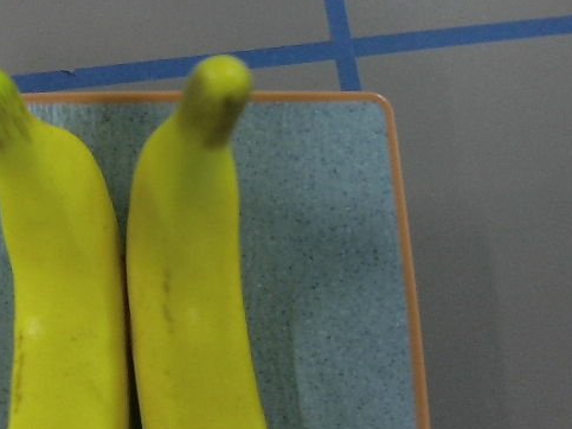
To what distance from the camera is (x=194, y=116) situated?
0.17 metres

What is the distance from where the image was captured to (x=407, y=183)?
0.882 ft

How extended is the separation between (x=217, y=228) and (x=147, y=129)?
5.2 centimetres

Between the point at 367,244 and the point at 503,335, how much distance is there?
4.03 inches

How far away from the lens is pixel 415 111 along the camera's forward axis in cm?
27.6

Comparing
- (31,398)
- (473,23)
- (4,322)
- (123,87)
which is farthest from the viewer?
(473,23)

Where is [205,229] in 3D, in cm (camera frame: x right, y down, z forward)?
(-2.6, 0.5, 17.6)

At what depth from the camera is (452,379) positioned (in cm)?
25.5

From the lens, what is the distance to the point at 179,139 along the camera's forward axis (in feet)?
0.58

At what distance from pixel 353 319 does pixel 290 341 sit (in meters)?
0.02

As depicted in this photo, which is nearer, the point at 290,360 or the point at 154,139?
the point at 154,139

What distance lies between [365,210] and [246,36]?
0.402ft

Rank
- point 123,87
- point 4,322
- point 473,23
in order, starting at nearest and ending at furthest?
point 4,322 < point 123,87 < point 473,23

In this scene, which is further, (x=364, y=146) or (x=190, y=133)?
(x=364, y=146)

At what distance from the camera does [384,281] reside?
0.20 metres

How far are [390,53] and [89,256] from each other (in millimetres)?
185

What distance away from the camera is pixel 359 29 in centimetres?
28.1

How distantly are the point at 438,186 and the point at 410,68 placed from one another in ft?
0.20

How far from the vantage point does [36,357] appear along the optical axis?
16.7 cm

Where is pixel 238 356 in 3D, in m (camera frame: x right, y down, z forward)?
(-0.015, 0.046, 0.179)

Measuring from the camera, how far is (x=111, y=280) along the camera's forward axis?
17.6 centimetres

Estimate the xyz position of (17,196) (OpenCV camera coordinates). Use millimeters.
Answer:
(-82, -6, 164)

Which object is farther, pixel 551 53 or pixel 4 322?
pixel 551 53
